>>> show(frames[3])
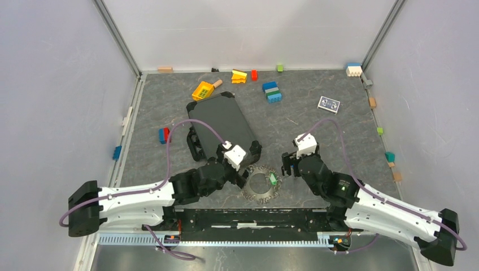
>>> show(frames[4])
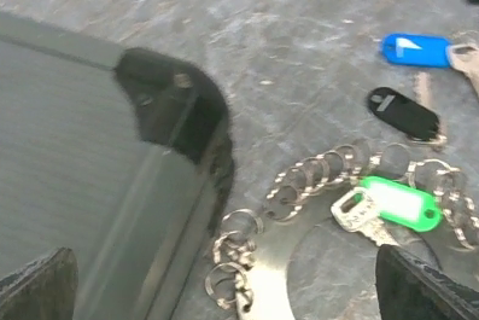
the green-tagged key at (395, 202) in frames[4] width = 0.02 m.
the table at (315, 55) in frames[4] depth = 0.34 m.
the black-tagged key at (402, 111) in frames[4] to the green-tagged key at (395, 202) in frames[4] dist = 0.06 m.
